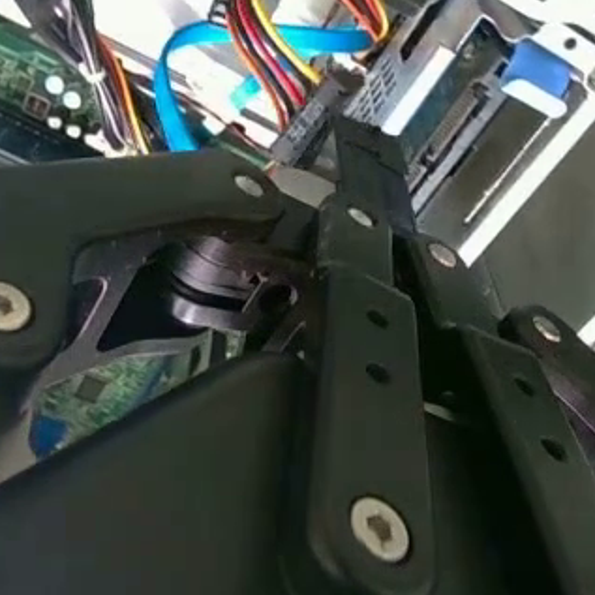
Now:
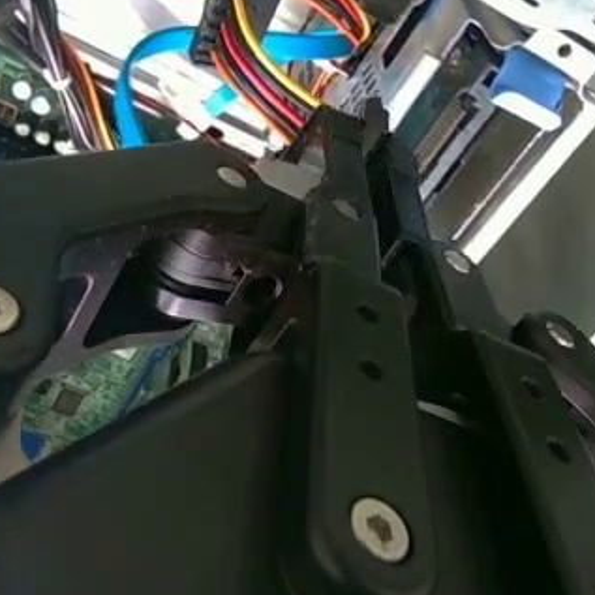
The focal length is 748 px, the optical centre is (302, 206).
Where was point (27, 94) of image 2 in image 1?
[59, 89]
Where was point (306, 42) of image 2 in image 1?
[329, 37]
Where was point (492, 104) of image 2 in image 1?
[503, 92]
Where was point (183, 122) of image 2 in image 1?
[208, 115]
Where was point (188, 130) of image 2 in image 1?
[214, 122]
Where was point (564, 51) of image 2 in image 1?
[569, 44]
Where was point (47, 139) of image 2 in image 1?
[78, 132]
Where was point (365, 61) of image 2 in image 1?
[383, 56]
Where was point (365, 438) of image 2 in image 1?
on the gripper
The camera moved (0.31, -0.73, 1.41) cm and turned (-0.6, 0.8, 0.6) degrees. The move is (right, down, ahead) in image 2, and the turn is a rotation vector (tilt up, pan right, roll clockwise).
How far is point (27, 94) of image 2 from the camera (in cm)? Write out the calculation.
Same point in image 1: (59, 89)
Lens distortion: small
With the camera's turn undone = (59, 89) rotated by (0.6, -0.8, -0.6) degrees = (46, 83)
Disparity in x = 46 − 27 = 19 px
Pixels from centre = 46 − 302 = -256 px
Depth = (focal length × move right − pixels from centre × move ahead) / disparity = (748 × 0.31 − (-256) × 1.41) / 19 = (231.88 − (-360.96)) / 19 = 592.84 / 19 = 31.2 cm
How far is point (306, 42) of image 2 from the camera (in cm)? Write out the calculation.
Same point in image 1: (329, 37)
Lens distortion: small
With the camera's turn undone = (329, 37) rotated by (0.6, -0.8, -0.6) degrees = (317, 29)
Disparity in y = 29 − 42 = -13 px
Pixels from centre = 29 − 206 = -177 px
Depth = (focal length × move down − pixels from centre × move ahead) / disparity = (748 × (-0.73) − (-177) × 1.41) / (-13) = (-546.04 − (-249.57)) / (-13) = -296.47 / (-13) = 22.8 cm
